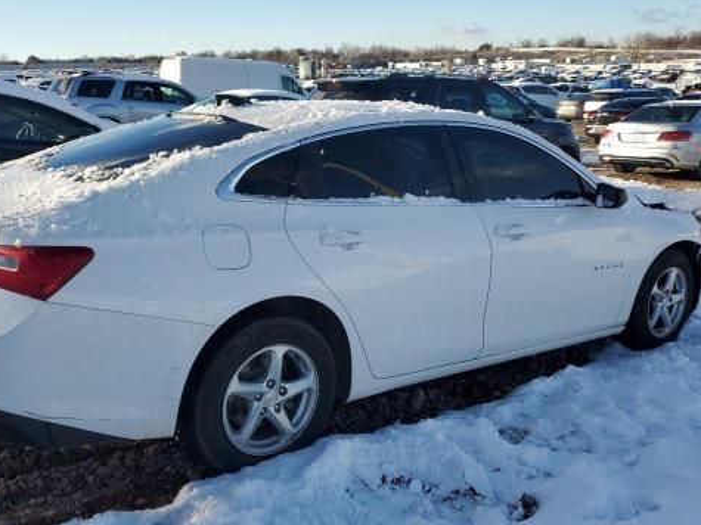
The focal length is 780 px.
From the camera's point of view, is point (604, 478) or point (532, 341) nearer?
point (604, 478)

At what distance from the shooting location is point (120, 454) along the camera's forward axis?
343 centimetres

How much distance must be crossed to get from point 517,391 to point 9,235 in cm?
263

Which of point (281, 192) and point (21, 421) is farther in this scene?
point (281, 192)

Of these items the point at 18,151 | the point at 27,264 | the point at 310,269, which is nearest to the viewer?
the point at 27,264

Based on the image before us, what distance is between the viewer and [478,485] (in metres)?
3.19

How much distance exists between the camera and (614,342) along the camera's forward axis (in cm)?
510

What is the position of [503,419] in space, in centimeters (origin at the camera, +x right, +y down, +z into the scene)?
(75, 77, 380)

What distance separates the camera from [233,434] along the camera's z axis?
3.21 metres

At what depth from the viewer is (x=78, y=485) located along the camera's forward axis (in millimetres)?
3181

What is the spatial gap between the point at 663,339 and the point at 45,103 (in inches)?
223

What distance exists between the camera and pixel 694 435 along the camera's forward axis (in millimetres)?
3716

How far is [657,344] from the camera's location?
16.4 feet

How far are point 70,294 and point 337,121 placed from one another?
1.53 meters

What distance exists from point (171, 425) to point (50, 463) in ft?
2.39

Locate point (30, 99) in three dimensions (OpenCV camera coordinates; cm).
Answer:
(-297, -152, 710)

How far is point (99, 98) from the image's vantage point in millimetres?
16274

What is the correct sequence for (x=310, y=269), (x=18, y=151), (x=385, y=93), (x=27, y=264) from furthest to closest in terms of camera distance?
(x=385, y=93) > (x=18, y=151) > (x=310, y=269) > (x=27, y=264)

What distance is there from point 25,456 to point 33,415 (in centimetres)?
75

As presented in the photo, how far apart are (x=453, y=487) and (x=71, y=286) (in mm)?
1705

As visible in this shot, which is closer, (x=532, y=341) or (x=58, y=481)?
(x=58, y=481)

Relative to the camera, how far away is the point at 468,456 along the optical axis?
334 centimetres

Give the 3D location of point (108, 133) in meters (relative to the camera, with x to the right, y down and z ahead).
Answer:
(-1.27, -0.68, 4.01)
